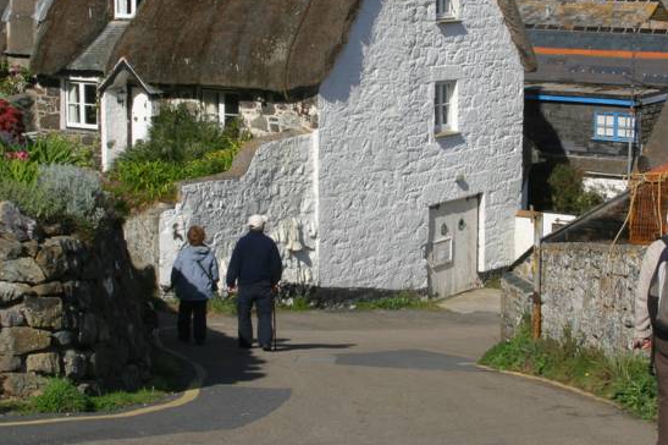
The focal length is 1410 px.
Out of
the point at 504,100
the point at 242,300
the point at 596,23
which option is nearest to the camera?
the point at 242,300

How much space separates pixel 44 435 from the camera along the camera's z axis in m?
9.22

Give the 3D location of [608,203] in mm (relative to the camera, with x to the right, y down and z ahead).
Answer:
(3926, -270, 20095)

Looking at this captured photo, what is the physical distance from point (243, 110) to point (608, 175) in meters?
10.2

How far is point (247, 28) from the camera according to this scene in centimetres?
2387

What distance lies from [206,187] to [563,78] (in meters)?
13.6

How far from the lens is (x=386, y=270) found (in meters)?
25.6

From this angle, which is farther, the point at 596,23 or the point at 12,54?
the point at 596,23

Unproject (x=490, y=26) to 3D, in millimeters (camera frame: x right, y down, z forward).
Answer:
(3101, -3886, 27778)

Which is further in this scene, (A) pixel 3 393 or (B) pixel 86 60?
(B) pixel 86 60

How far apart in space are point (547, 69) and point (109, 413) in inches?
1002

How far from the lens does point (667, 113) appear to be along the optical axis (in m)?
31.5

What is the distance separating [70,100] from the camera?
2668cm

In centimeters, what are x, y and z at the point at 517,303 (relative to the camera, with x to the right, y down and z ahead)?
(218, 96, 1680)

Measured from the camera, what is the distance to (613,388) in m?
11.7

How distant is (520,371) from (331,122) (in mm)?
10460

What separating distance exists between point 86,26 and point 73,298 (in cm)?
1554

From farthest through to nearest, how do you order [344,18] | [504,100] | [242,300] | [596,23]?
[596,23] → [504,100] → [344,18] → [242,300]

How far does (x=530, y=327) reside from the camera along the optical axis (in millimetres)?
15908

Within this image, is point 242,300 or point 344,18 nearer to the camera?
point 242,300

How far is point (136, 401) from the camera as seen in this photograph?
1161 cm

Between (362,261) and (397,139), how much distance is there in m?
2.31

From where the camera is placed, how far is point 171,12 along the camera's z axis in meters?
25.0
